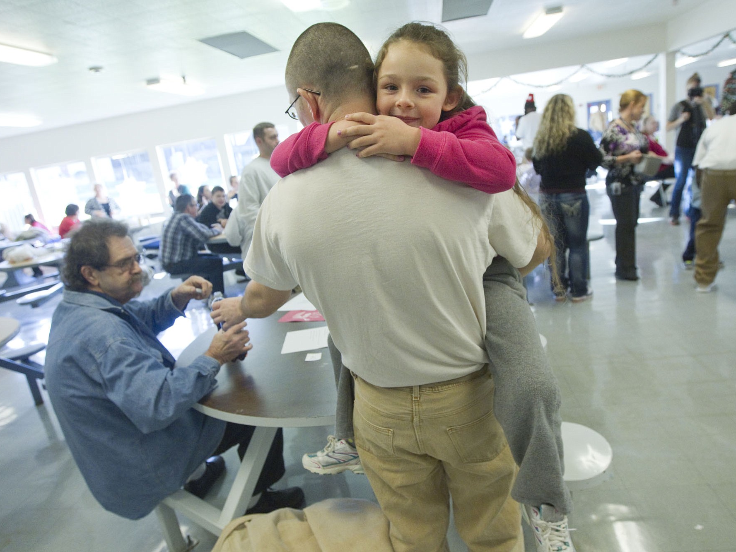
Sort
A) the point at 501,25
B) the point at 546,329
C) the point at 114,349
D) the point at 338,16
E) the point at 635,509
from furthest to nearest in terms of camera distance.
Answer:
the point at 501,25 → the point at 338,16 → the point at 546,329 → the point at 635,509 → the point at 114,349

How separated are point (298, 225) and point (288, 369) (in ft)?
3.05

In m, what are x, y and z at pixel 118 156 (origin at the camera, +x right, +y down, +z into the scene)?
(-6.62, -3.17, 12.22)

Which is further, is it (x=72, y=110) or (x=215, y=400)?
(x=72, y=110)

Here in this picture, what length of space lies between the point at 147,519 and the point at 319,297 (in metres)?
1.80

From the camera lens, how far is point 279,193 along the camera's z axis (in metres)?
0.88

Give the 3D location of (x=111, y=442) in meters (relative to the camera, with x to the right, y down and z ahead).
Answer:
(-0.84, 0.54, 1.50)

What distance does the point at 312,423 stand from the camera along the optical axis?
4.33 feet

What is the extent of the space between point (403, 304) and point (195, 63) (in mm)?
7808

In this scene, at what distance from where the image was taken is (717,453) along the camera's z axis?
1.93 metres

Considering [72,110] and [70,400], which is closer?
[70,400]

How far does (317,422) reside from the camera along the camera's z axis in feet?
4.33

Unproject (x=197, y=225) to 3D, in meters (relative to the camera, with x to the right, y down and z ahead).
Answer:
(-1.77, -0.52, 4.77)

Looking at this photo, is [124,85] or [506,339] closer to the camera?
[506,339]

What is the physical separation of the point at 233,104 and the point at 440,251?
37.7 feet

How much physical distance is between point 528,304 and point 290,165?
23.9 inches

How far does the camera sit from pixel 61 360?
146 cm

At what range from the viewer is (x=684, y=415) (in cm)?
221

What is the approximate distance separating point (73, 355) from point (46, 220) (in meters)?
14.5

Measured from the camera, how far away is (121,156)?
40.1 feet

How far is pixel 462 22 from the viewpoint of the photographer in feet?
22.7

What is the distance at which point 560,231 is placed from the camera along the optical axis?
3890mm

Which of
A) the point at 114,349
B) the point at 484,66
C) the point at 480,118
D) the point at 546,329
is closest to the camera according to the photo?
the point at 480,118
